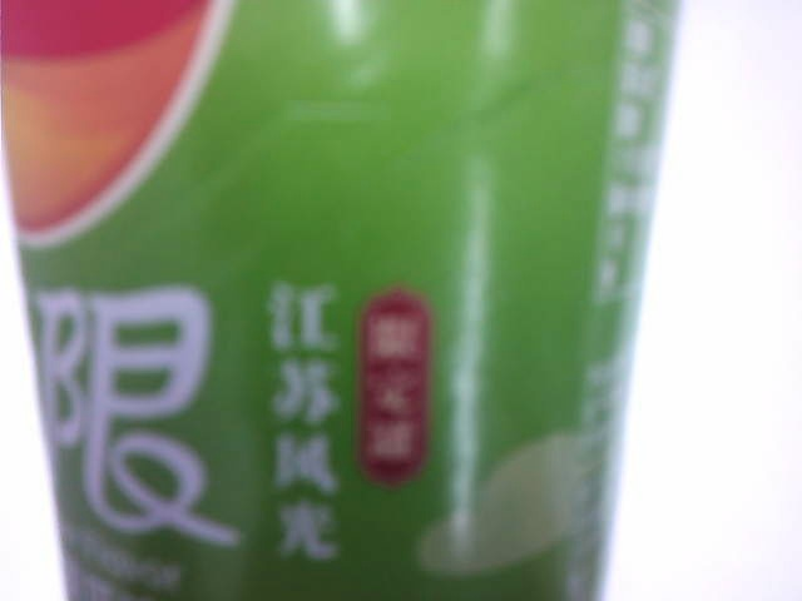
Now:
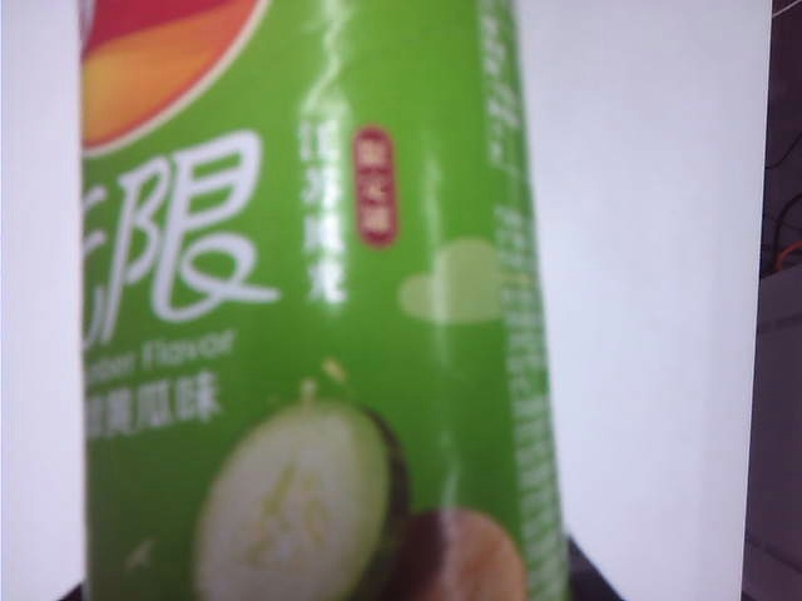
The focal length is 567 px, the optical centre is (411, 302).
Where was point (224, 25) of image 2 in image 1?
moved
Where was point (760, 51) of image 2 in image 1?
out of view
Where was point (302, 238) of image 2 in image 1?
moved
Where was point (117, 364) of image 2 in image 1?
moved
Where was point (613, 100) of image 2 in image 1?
out of view
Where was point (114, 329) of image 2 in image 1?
moved
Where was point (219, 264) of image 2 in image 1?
moved
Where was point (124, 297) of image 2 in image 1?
moved
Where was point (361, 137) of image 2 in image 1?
moved
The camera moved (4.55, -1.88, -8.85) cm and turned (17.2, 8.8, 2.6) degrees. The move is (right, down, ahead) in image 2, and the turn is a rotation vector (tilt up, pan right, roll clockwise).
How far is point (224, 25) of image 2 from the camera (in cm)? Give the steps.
In image 1: it moved, so can't triangulate
Estimated depth: about 7.1 cm
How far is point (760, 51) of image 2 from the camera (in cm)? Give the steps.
In image 1: out of view, so can't triangulate
Estimated depth: about 33.0 cm
